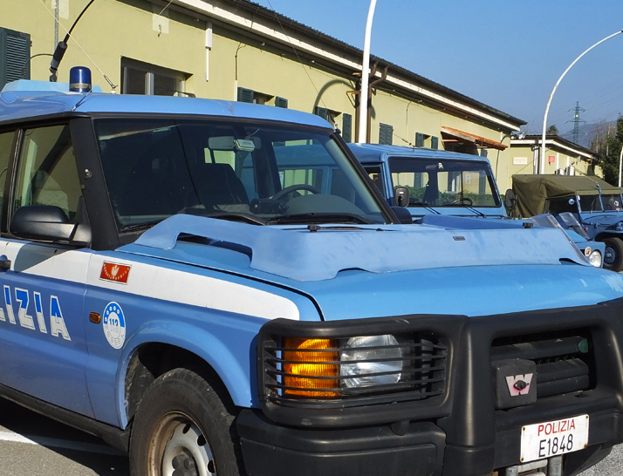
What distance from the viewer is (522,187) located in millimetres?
21112

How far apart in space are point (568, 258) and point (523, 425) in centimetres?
109

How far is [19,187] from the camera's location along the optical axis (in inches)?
172

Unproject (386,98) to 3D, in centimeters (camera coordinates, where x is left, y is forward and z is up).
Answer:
(-223, 2429, 415)

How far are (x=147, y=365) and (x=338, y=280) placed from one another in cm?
107

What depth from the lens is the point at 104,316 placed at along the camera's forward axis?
3.57 metres

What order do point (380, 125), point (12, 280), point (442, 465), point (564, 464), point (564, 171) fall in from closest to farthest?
point (442, 465) → point (564, 464) → point (12, 280) → point (380, 125) → point (564, 171)

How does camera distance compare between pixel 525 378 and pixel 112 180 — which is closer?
pixel 525 378

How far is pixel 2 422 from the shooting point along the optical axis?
574 cm

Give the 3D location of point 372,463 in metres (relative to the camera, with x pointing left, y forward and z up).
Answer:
(-0.20, 2.71, -0.76)

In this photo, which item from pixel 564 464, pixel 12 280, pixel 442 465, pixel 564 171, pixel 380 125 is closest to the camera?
pixel 442 465

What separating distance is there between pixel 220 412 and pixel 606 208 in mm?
20066

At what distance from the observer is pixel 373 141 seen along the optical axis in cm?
2316

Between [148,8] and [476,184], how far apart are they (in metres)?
6.72

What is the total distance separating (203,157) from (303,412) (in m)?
1.91

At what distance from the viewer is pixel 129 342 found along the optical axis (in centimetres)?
341

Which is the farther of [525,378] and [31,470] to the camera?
[31,470]

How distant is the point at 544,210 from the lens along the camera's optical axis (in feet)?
68.2

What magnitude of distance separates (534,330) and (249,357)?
42.2 inches

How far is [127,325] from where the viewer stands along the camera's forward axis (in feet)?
11.2

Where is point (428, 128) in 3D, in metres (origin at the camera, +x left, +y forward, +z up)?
(-3.99, 27.98, 3.73)

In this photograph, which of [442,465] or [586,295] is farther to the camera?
[586,295]

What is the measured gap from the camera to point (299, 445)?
265 centimetres
